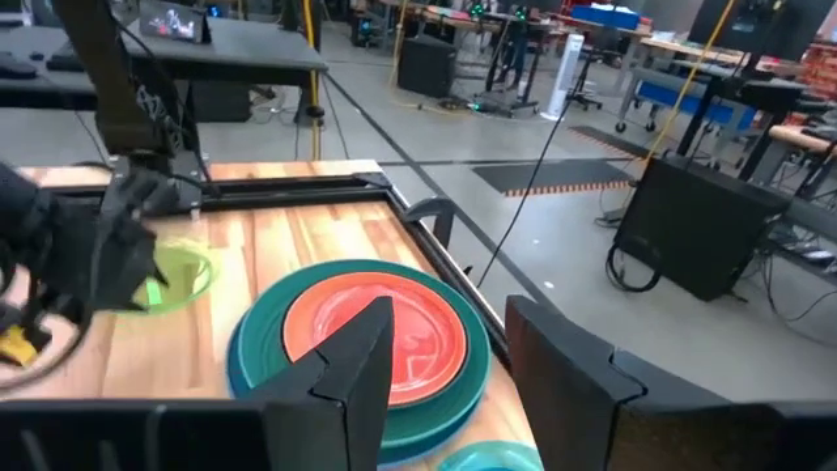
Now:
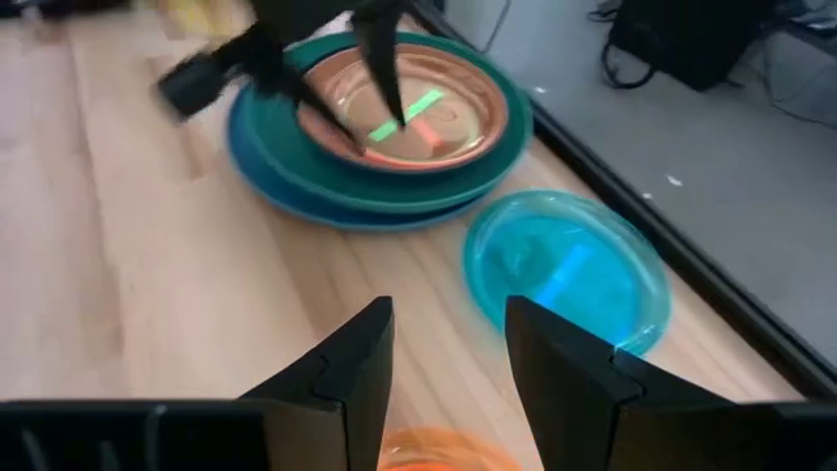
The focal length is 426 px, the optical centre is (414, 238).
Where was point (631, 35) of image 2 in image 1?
[631, 245]
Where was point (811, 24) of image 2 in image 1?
[804, 253]
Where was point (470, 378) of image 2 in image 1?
out of view
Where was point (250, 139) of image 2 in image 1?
[248, 359]
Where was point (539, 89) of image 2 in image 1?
[548, 284]
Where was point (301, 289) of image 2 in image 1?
out of view
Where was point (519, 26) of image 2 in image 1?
[532, 224]
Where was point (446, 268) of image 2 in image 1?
out of view
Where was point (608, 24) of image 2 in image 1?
[613, 230]
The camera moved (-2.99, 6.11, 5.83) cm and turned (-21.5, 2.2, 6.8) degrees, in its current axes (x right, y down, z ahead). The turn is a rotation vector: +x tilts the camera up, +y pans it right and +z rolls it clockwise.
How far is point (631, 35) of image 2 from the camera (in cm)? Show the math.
In image 1: (631, 245)
Lens distortion: small
Without the rotation = (631, 245) rotated by (21.5, -2.2, -6.8) degrees = (616, 53)
Parallax in y = 53 - 35 = 18 px
Pixels from centre = 53 - 238 = -185 px
Depth = (focal length * move down - pixels from centre * move ahead) / parallax = (426 * 6.11 - (-185) * 5.83) / 18 = (2602.86 - (-1078.55)) / 18 = 3681.41 / 18 = 204.5 cm
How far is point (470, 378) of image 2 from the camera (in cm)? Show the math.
In image 1: out of view, so can't triangulate
Depth by eye ~ 28.0 cm
